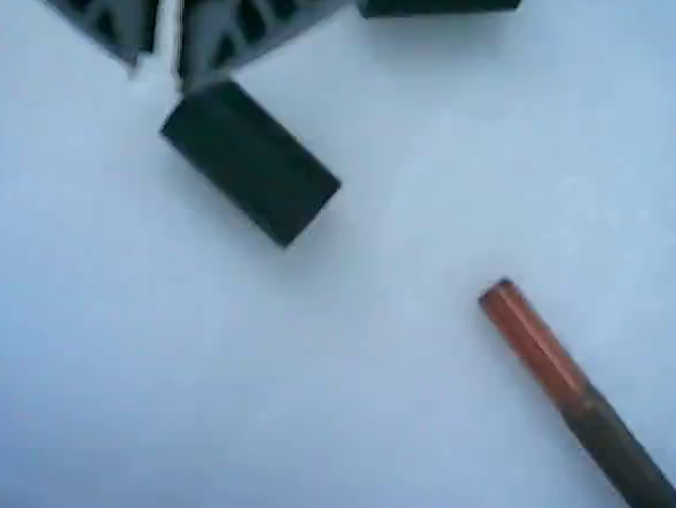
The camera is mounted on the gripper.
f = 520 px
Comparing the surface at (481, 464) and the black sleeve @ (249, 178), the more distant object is the surface at (481, 464).
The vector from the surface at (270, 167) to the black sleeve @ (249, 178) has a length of 0.010 m.
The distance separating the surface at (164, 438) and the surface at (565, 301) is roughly 0.211 m.
